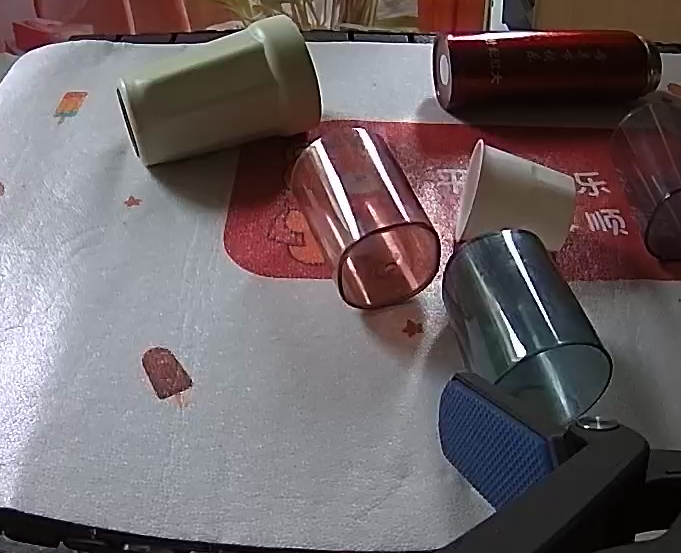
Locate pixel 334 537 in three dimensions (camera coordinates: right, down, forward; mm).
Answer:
(1, 121, 334)

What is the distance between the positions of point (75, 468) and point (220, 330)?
11.8 cm

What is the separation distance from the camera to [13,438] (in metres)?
0.36

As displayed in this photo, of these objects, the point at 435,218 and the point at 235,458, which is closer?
the point at 235,458

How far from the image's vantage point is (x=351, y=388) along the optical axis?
39.7 centimetres

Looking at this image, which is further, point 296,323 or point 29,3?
point 29,3

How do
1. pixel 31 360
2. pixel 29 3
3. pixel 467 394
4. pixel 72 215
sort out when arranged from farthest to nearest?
pixel 29 3 → pixel 72 215 → pixel 31 360 → pixel 467 394

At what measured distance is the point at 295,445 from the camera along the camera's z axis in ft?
1.21

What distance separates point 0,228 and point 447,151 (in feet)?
1.10

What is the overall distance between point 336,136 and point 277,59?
96 mm

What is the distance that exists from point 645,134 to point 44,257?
0.41m

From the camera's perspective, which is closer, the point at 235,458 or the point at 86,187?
the point at 235,458

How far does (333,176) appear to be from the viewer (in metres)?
0.43

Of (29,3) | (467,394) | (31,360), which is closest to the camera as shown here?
(467,394)

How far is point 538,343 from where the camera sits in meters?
0.34

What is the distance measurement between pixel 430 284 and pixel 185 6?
91.2 cm

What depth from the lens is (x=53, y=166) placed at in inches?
21.25

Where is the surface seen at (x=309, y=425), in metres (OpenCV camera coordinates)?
(-0.014, 0.076, 0.380)

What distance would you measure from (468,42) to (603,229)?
0.604 feet

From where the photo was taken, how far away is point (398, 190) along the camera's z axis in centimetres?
42.2

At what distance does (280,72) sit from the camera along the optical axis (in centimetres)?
51.1

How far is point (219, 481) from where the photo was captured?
0.35 m

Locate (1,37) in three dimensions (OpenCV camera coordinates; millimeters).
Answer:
(-650, -463, 1294)
